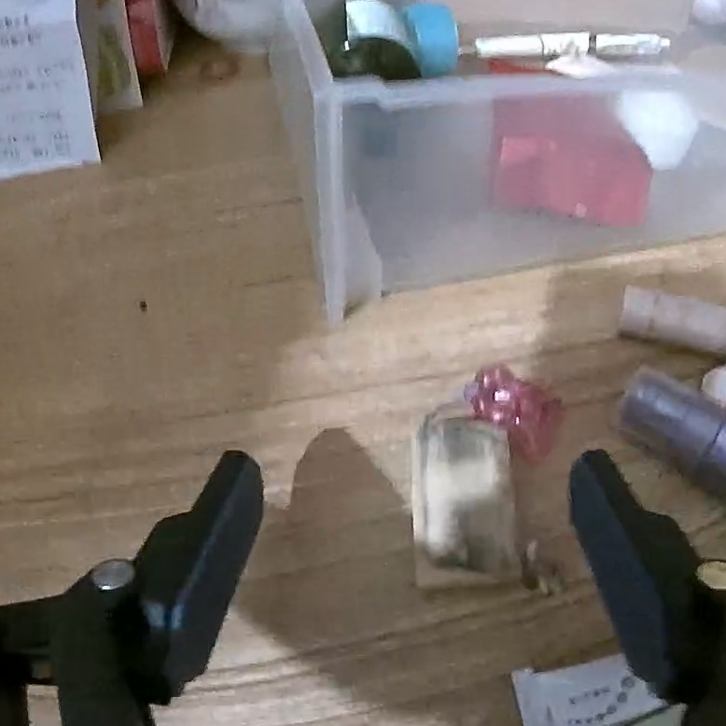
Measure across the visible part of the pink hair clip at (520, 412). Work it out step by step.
Real size ~ 2.9 cm
Endpoints: (477, 372), (552, 442)
Apparent size = sqrt((552 - 477)**2 + (442 - 372)**2) = 103 px
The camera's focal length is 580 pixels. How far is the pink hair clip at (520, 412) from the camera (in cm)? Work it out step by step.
Depth = focal length * real size / apparent size = 580 * 2.9 / 103 = 16.3 cm
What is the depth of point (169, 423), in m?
0.148
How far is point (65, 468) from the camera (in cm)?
13.6
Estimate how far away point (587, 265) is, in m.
0.198
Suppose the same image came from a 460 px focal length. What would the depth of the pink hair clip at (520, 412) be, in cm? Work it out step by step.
Depth = focal length * real size / apparent size = 460 * 2.9 / 103 = 13.0 cm
